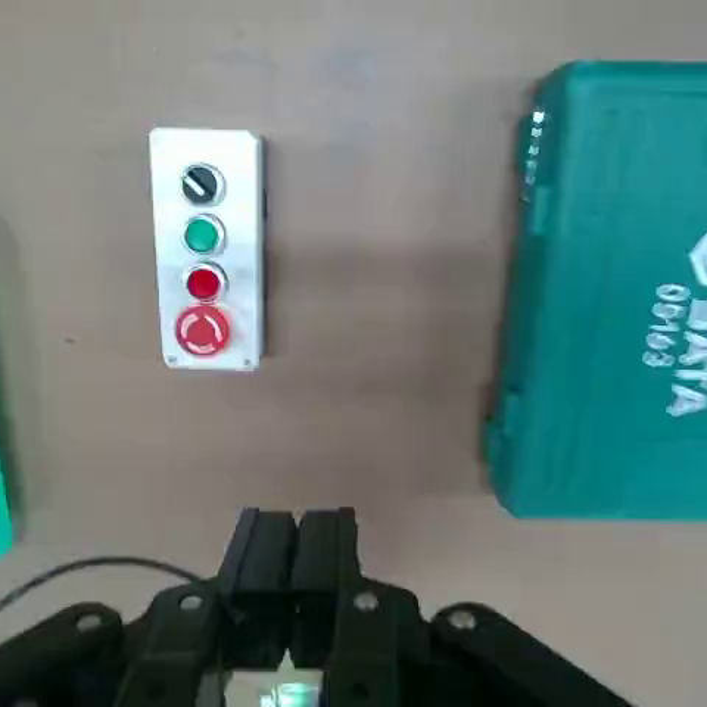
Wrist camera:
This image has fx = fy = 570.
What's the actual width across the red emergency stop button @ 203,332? 37 millimeters
